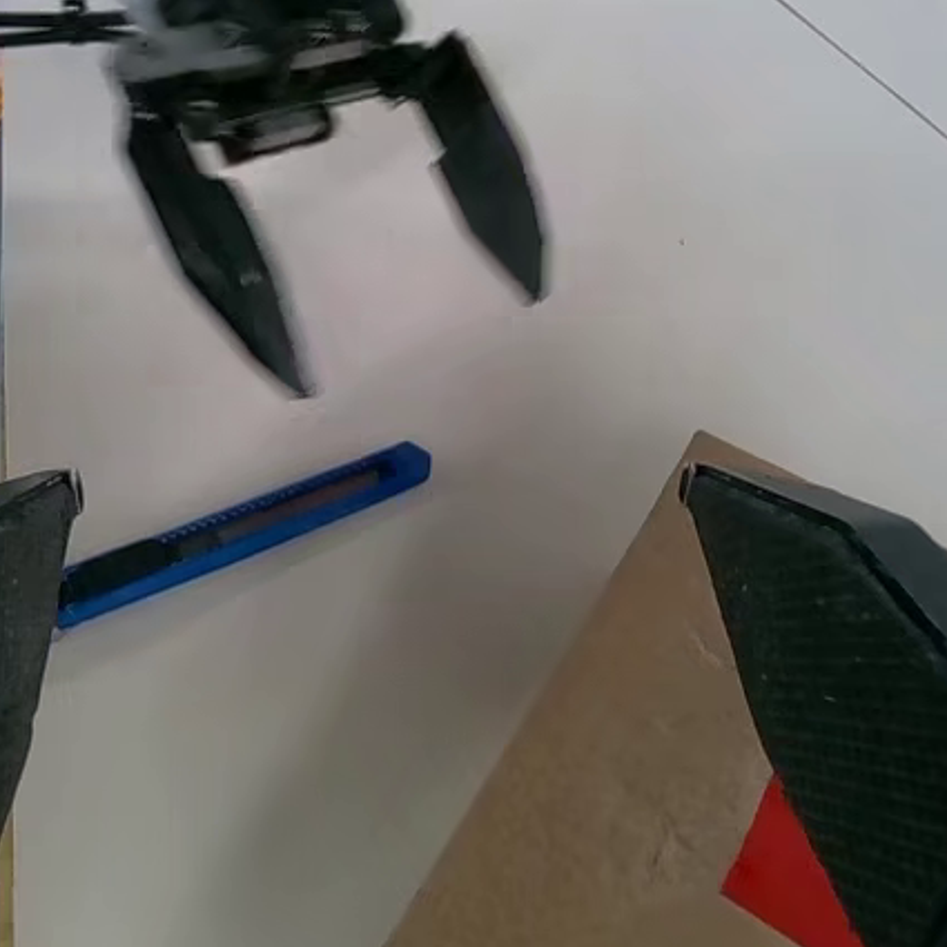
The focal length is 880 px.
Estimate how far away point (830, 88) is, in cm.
38.4
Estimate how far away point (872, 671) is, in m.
0.069
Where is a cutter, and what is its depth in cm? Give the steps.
Location: (243, 531)
Edges: (231, 507), (250, 556)
Size in pixels = √((250 − 231)² + (556 − 507)²) = 53 px
True size ≈ 1.5 cm
Depth = focal length × true size / size in pixels = 880 × 1.5 / 53 = 24.9 cm
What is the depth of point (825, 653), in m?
0.075
